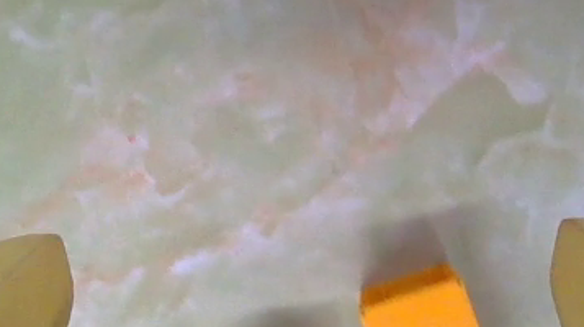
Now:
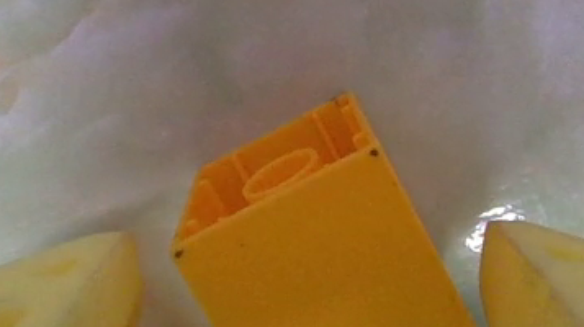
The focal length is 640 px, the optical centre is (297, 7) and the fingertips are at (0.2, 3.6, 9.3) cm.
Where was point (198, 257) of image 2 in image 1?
[371, 317]
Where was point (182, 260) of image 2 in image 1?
[364, 317]
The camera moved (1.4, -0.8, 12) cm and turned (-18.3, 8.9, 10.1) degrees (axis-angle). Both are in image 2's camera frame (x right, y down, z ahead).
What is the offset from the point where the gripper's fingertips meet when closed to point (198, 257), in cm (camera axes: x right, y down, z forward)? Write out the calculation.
Same point in image 1: (371, 317)
Lens distortion: small
Corrected for the turn = (371, 317) rotated by (18.3, -8.9, -10.1) degrees = (300, 83)
Disparity in y = 83 - 257 = -174 px
Pixels from centre = 83 - 7 = 76 px
Depth = (focal length × move down - pixels from centre × move ahead) / disparity = (640 × (-0.8) - 76 × 12) / (-174) = (-512 - 912) / (-174) = -1424 / (-174) = 8.2 cm
Right of the camera = (x - centre x) × depth / focal length = (198 - 297) × 8.2 / 640 = -1.3 cm
Down from the camera = (y - centre y) × depth / focal length = (257 - 7) × 8.2 / 640 = 3.2 cm
Offset = (right, down, depth) - fingertips = (-1.3, 3.2, 8.2) - (0.2, 3.6, 9.3) = (-1.5, -0.4, -1.1) cm
Is that point where the fingertips would close? yes
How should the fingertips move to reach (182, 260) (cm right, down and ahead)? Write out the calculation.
Same point in image 1: (364, 317)
Lens distortion: small
Corrected for the turn = (364, 317) rotated by (18.3, -8.9, -10.1) degrees = (294, 85)
Disparity in y = 85 - 260 = -175 px
Pixels from centre = 85 - 7 = 78 px
Depth = (focal length × move down - pixels from centre × move ahead) / disparity = (640 × (-0.8) - 78 × 12) / (-175) = (-512 - 936) / (-175) = -1448 / (-175) = 8.3 cm
Right of the camera = (x - centre x) × depth / focal length = (182 - 297) × 8.3 / 640 = -1.5 cm
Down from the camera = (y - centre y) × depth / focal length = (260 - 7) × 8.3 / 640 = 3.3 cm
Offset = (right, down, depth) - fingertips = (-1.5, 3.3, 8.3) - (0.2, 3.6, 9.3) = (-1.7, -0.3, -1.0) cm
Is that point where the fingertips would close? yes
